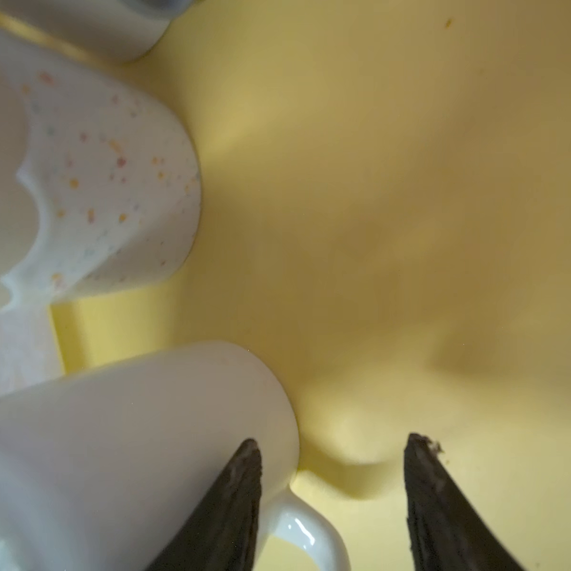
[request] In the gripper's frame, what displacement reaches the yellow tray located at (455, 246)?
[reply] Right: 43 millimeters, up: 46 millimeters, forward: 37 millimeters
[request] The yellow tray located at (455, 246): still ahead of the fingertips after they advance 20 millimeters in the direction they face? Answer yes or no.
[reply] Yes
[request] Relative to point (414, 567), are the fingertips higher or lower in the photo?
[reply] Higher
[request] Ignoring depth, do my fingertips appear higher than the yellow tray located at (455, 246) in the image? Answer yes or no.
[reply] No
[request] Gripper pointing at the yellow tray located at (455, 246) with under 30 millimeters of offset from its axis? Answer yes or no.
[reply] No
